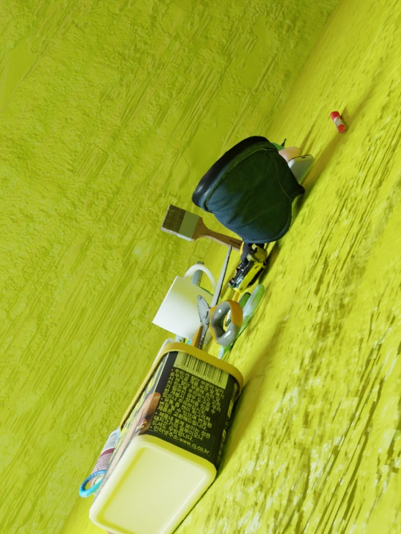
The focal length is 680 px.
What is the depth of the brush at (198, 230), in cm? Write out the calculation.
Edge pixels: (164, 216), (242, 245)
Real size across the view ~ 11.6 cm
Size in pixels = sqrt((242 - 164)**2 + (245 - 216)**2) = 83 px
Distance from the camera = focal length * real size / size in pixels = 680 * 11.6 / 83 = 95.0 cm
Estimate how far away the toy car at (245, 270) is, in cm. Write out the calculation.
Edge pixels: (259, 244), (239, 291)
Real size across the view ~ 6.2 cm
Size in pixels = sqrt((259 - 239)**2 + (291 - 244)**2) = 51 px
Distance from the camera = focal length * real size / size in pixels = 680 * 6.2 / 51 = 82.7 cm
